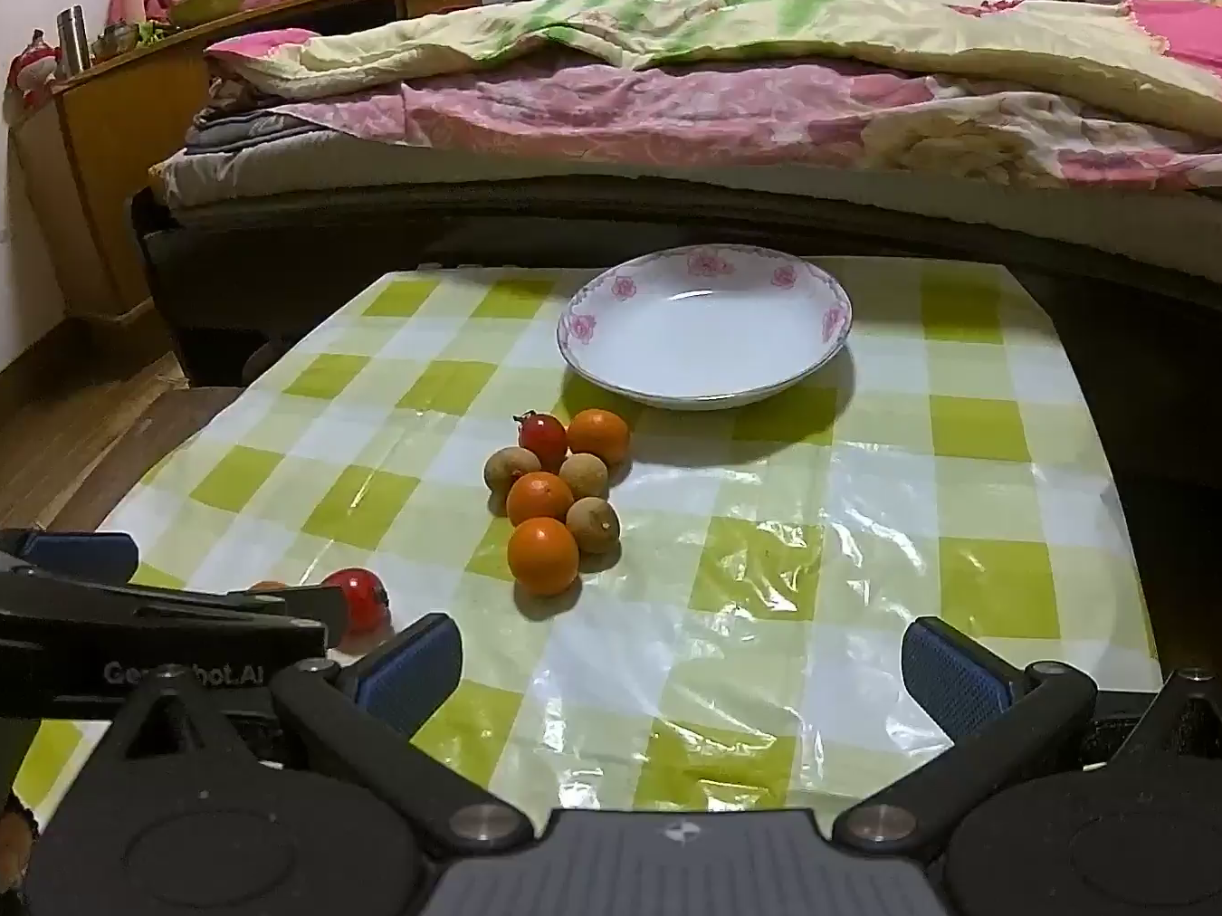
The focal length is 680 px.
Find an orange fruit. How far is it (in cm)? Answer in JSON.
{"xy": [542, 554], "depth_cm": 28.2}
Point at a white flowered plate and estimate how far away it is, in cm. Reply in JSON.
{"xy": [693, 325], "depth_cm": 43.4}
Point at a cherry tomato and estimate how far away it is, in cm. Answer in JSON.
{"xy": [367, 598], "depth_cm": 27.0}
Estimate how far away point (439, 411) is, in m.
0.398
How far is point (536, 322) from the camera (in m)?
0.467
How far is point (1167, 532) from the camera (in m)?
0.508
